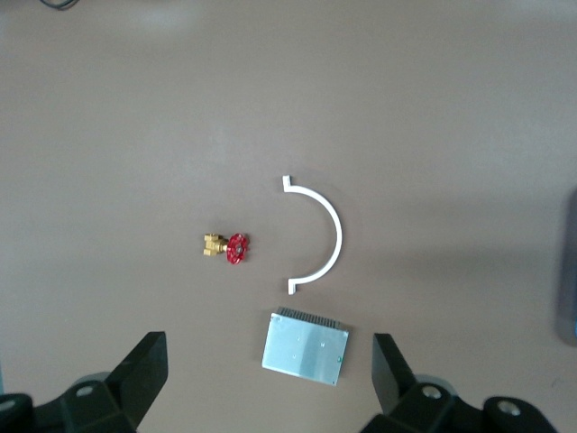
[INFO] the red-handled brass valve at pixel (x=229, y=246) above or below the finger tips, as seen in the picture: above
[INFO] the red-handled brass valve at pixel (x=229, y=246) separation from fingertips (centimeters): 42.2
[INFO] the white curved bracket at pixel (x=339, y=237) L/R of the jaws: right
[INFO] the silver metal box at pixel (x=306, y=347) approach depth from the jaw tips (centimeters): 40.0
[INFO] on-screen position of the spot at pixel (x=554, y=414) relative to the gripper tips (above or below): below
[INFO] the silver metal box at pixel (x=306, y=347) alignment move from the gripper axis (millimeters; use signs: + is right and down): (+35, +185)
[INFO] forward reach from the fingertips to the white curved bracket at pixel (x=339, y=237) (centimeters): 40.4
